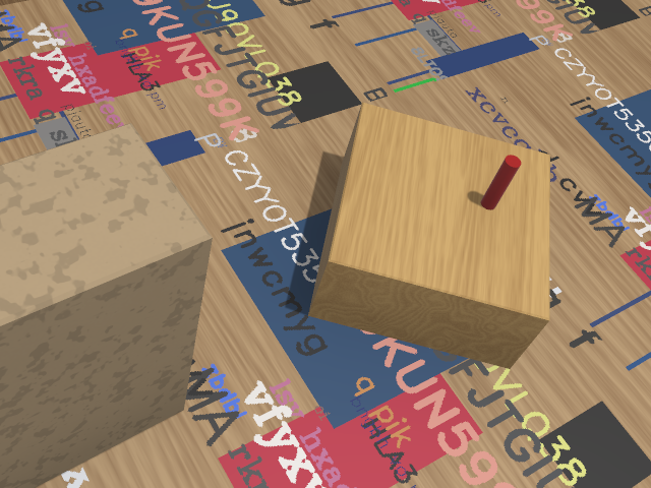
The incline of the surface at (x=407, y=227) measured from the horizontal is 0°.
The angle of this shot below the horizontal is 52°.
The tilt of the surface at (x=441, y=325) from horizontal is 90°.
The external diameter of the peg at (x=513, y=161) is 5 mm.
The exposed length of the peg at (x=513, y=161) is 21 mm.
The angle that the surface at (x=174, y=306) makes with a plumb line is 0°.
